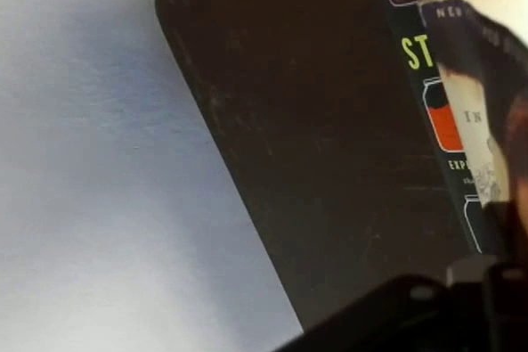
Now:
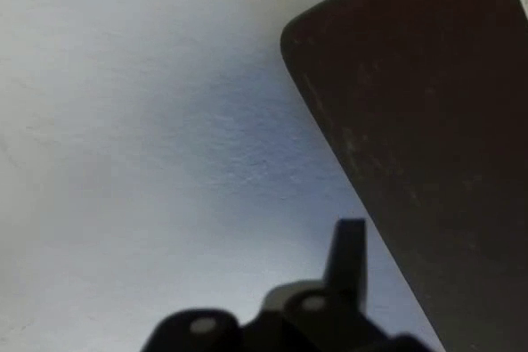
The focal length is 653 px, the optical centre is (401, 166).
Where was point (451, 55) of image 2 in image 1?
[314, 33]
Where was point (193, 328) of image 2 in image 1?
on the gripper
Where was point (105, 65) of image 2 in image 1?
out of view
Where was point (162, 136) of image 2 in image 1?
[14, 73]
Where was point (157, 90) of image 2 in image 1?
[12, 26]
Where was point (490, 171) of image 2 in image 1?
[338, 136]
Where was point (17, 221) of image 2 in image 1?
out of view
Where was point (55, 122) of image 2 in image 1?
out of view
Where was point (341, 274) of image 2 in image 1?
on the gripper
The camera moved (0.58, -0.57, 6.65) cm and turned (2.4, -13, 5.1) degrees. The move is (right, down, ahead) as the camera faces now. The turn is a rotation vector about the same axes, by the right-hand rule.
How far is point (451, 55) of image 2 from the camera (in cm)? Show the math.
In image 1: (314, 33)
Lens distortion: small
Without the rotation = (314, 33) rotated by (-2.4, 13, -5.1) degrees = (453, 64)
Disparity in y = 64 − 55 = 9 px, too small to triangulate
Estimated depth ≈ 35.9 cm
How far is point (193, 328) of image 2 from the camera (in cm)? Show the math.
In image 1: it moves with the camera, so can't triangulate
Estimated depth ≈ 10.8 cm
